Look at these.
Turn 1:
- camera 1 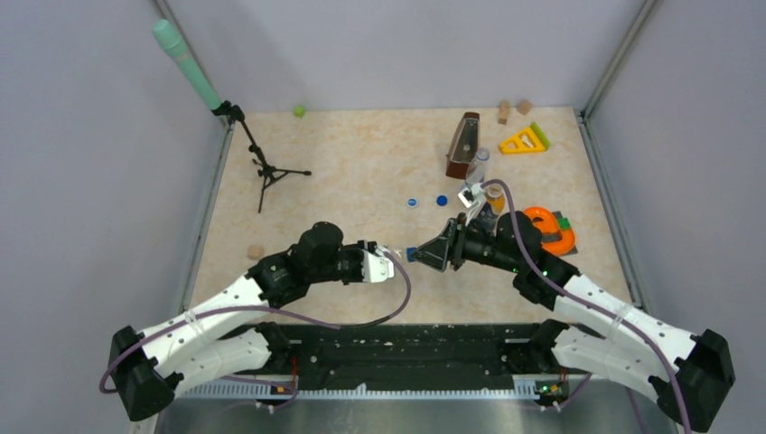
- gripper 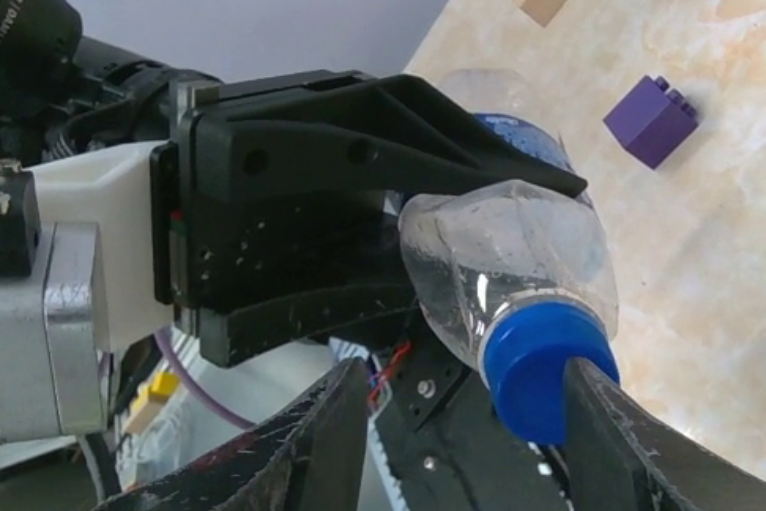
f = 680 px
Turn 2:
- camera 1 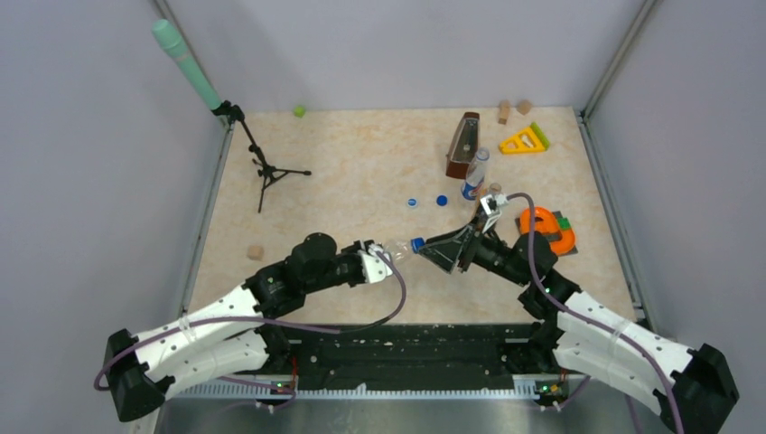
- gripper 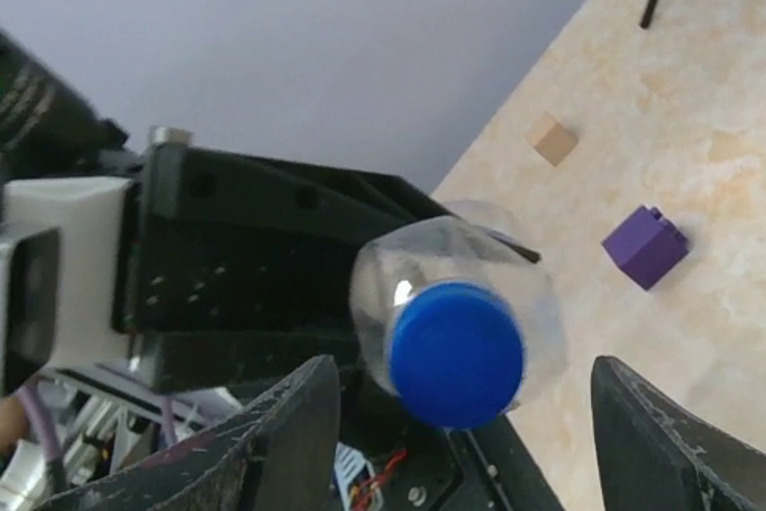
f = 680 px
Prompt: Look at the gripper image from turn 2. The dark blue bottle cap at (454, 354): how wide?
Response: Width-wise, the dark blue bottle cap at (454, 354) comes in at 29 millimetres.

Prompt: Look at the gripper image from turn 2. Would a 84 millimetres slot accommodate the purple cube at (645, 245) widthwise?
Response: Yes

